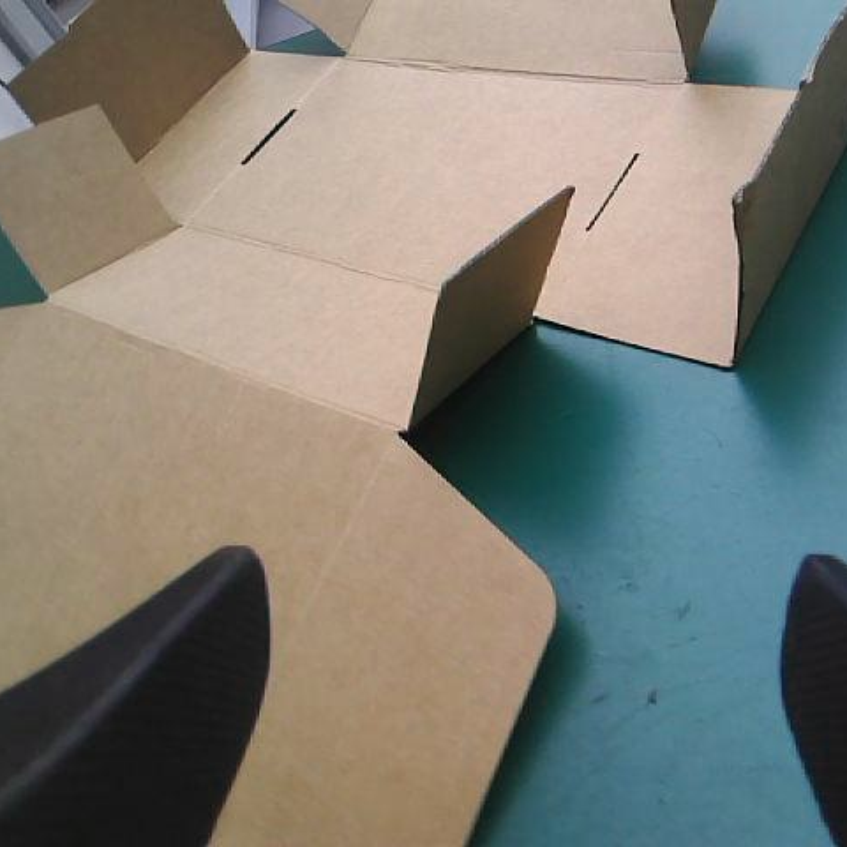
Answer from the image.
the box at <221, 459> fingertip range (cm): 31.7
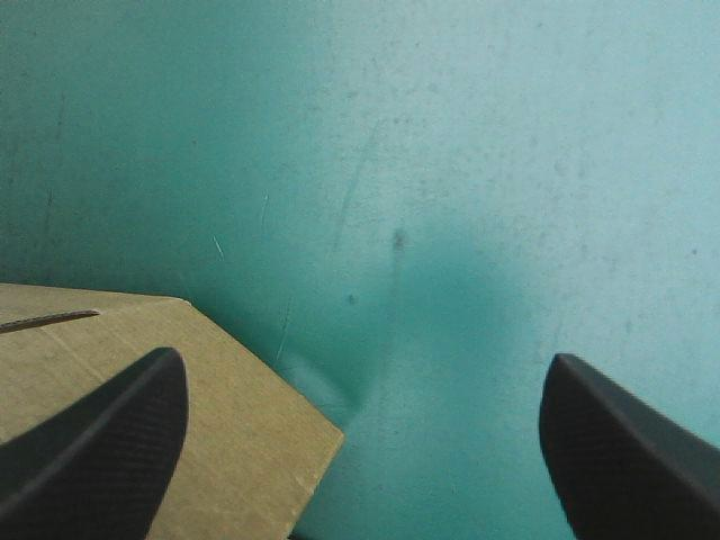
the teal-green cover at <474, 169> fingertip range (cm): 17.1
